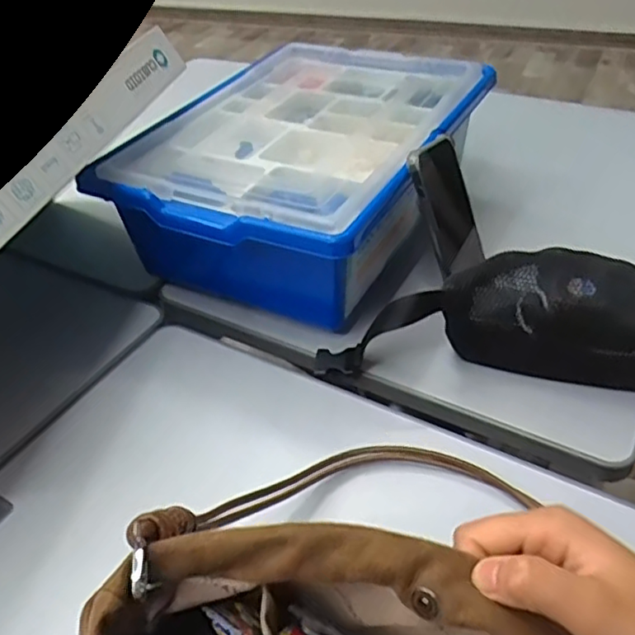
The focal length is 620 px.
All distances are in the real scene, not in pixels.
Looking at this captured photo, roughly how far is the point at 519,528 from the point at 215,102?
587 mm

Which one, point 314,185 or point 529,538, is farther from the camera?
point 314,185

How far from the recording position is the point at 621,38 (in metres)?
2.233

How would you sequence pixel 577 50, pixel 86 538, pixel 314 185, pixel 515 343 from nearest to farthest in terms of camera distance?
pixel 86 538
pixel 515 343
pixel 314 185
pixel 577 50

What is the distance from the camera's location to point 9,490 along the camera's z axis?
1.621 ft

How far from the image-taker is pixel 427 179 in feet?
1.871

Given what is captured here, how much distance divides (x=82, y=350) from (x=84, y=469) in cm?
14.9

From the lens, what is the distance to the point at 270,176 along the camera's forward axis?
0.582m

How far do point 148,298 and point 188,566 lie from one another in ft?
1.418

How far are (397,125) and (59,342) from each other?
15.85 inches

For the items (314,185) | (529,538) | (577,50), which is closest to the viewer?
(529,538)

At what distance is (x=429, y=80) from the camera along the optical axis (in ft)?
2.405

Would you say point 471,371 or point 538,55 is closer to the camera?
point 471,371

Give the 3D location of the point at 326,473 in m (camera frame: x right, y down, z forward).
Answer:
(0.006, 0.116, 0.463)

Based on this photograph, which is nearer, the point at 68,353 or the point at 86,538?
the point at 86,538

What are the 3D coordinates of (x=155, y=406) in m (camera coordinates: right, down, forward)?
(-0.144, 0.079, 0.553)

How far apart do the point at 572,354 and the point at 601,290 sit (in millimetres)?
59

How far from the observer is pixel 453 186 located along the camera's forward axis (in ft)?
2.001

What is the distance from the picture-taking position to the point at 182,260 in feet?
2.154

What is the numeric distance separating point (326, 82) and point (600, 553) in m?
0.625

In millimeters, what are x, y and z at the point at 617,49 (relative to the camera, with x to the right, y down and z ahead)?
(1059, -948, 2197)

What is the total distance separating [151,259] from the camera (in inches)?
26.01

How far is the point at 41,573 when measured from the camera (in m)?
0.447
